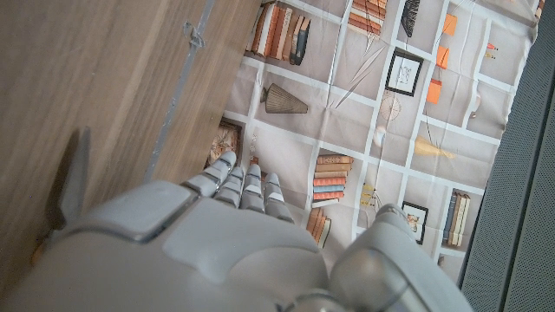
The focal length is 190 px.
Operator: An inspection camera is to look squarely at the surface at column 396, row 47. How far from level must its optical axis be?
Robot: roughly 1 deg
